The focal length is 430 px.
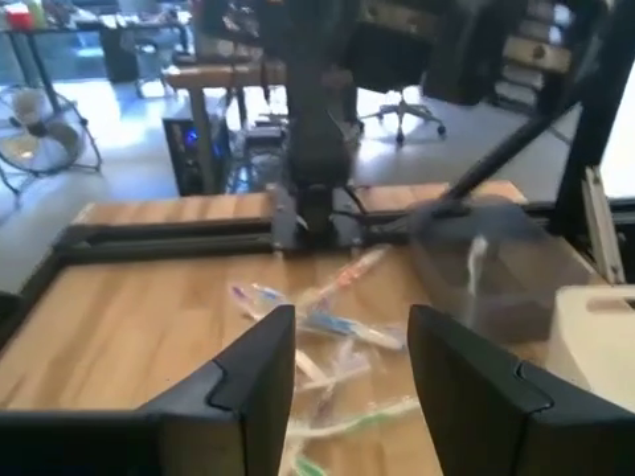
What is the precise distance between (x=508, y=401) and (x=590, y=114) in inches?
23.28

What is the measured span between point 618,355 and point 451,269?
0.20 m

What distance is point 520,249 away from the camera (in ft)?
1.88

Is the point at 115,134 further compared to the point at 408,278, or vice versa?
the point at 115,134

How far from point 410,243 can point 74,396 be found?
16.50 inches

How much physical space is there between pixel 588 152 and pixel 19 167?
333.2 centimetres

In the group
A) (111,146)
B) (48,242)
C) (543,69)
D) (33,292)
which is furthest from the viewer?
(111,146)

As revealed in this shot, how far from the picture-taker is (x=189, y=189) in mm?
2542

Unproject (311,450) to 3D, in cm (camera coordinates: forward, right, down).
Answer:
(36.3, -0.5, 18.2)

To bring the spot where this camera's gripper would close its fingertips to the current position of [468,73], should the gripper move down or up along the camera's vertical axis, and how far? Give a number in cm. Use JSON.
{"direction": "up", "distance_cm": 9.5}

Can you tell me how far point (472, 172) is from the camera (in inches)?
22.42

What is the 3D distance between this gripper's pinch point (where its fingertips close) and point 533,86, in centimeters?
16.9

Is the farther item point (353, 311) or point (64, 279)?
point (64, 279)

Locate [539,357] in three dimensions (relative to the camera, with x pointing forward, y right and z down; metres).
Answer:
(0.435, 0.228, 0.123)

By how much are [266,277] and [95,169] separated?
3035 millimetres

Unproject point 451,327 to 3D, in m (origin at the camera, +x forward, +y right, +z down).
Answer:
(0.090, 0.028, 0.019)

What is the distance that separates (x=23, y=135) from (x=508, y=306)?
11.088 feet

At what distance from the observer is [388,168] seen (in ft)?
9.28

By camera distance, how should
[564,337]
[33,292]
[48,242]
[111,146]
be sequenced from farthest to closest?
[111,146] → [48,242] → [33,292] → [564,337]

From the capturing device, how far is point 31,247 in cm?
228.7

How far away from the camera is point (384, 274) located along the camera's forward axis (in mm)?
565

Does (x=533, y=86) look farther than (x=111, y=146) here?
No

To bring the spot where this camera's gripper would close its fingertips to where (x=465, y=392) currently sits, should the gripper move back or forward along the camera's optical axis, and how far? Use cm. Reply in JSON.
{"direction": "back", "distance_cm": 3.5}

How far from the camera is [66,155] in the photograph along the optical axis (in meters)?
2.99

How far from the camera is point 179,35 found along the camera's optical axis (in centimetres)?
388.0

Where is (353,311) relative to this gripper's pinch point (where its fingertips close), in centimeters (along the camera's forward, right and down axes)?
(39.6, 3.2, 6.7)

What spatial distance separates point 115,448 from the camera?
0.113 feet
